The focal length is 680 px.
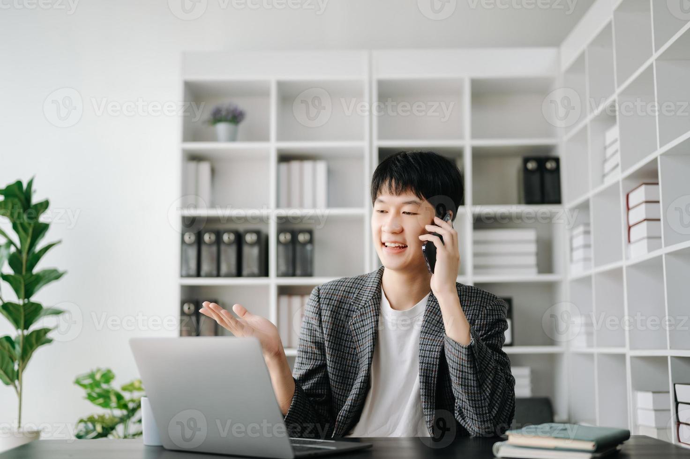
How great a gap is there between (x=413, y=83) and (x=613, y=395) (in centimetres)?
179

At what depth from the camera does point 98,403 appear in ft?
10.6

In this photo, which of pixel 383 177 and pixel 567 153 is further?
pixel 567 153

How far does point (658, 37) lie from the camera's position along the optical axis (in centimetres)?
235

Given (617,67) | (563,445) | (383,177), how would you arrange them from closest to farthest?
1. (563,445)
2. (383,177)
3. (617,67)

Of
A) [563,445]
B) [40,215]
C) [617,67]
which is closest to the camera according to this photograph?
[563,445]

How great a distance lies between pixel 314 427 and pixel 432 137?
2.41 metres

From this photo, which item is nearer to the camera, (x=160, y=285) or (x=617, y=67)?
(x=617, y=67)

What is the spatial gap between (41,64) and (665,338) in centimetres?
348

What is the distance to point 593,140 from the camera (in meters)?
3.09

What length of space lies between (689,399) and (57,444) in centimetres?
184

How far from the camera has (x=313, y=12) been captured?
3830 millimetres

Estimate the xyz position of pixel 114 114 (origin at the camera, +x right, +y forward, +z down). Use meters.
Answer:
(-1.30, 3.80, -0.65)

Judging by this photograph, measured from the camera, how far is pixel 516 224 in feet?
12.0

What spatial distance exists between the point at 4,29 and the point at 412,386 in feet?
11.2

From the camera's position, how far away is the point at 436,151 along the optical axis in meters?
3.55

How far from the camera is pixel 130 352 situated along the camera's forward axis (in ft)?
11.8

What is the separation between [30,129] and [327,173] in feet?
5.59

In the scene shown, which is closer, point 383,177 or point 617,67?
point 383,177

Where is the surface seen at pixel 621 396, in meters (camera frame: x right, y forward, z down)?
(1.20, 2.95, 0.73)

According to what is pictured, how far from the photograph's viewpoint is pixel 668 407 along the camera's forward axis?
8.02ft

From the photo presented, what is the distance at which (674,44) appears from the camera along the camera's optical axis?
2.19 meters

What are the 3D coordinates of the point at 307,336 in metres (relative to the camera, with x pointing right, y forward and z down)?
(-0.10, 1.77, 0.28)
